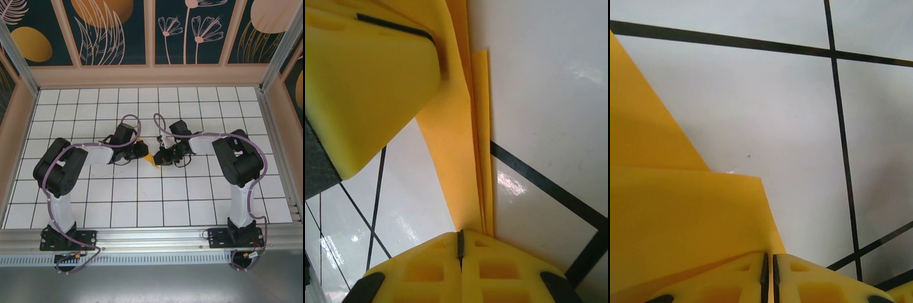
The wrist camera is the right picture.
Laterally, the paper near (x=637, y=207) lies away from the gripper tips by 35 millimetres to the left.
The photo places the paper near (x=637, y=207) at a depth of 69 millimetres.
